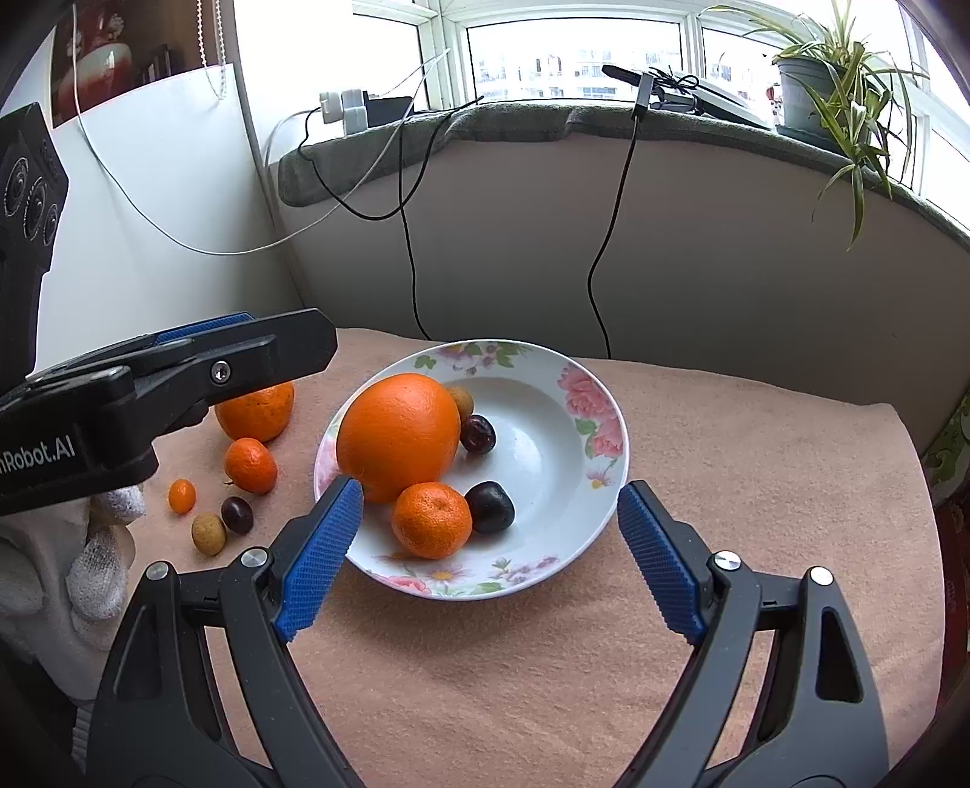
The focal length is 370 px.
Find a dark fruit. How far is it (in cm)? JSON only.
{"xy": [493, 513], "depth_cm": 17.5}
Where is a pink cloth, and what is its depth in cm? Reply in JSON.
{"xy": [544, 685], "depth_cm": 12.4}
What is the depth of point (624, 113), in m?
0.260
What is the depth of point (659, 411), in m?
0.237
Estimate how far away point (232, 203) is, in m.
0.407
